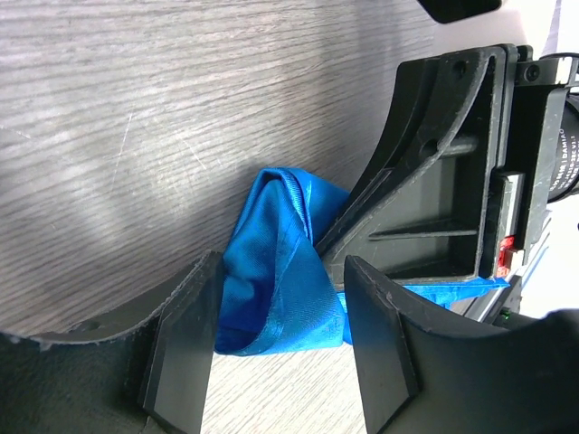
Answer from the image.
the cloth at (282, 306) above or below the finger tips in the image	below
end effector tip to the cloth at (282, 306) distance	0.018 metres
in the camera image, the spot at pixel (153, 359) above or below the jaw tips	below
